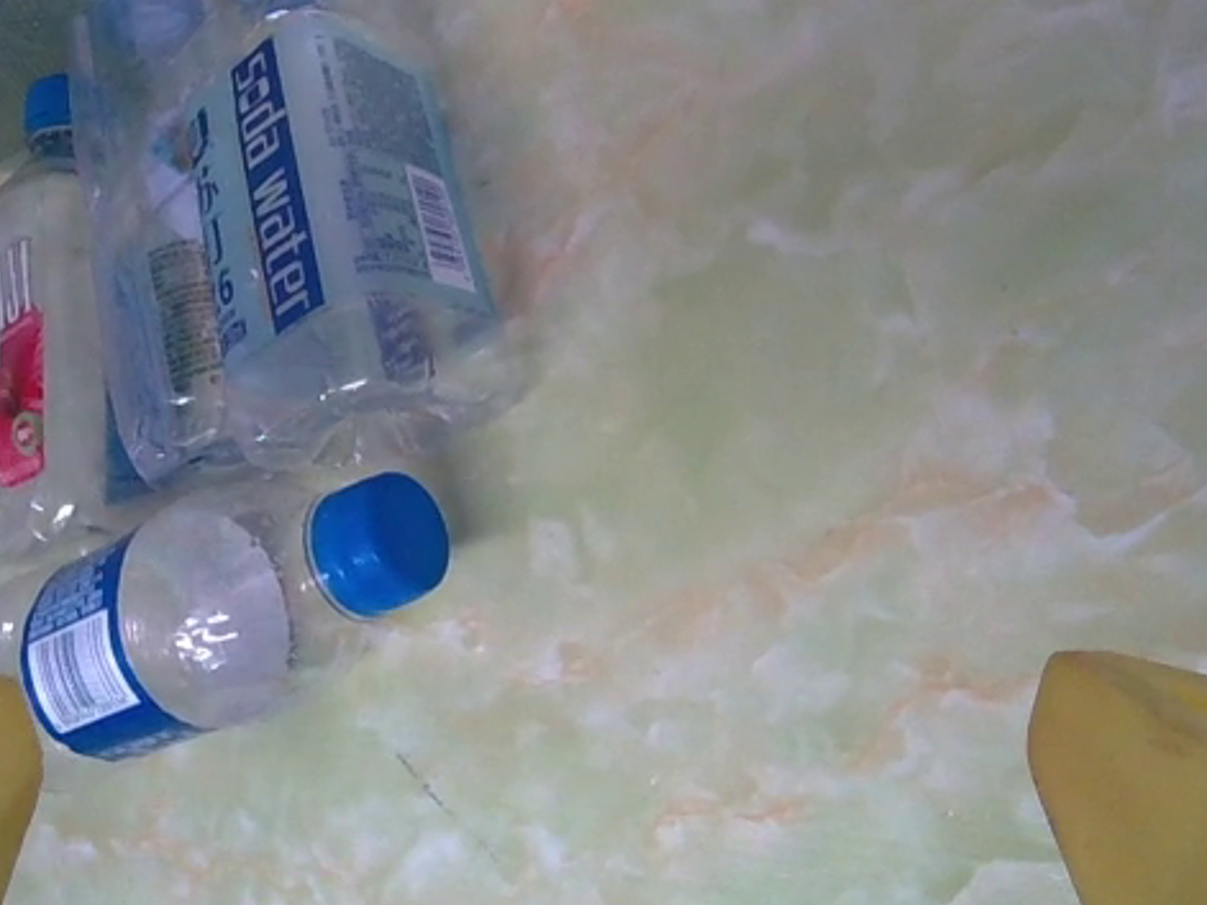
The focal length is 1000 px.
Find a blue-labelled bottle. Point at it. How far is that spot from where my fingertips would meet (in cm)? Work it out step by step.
Where the fingertips would meet: at (530, 715), depth ≈ 9.3 cm
Blue-labelled bottle: at (354, 303), depth ≈ 21.4 cm
Ahead = object depth − fingertip depth = 21.4 − 9.3 = 12.1 cm
Right of the fingertips ≈ -3.5 cm
Down from the fingertips ≈ -4.1 cm
Straight-line distance = √(ahead² + right² + down²) = √(12.1² + (-3.5)² + (-4.1)²) = 13.2 cm
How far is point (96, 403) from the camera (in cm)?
28.0
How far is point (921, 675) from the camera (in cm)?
18.4
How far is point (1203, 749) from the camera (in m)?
0.070
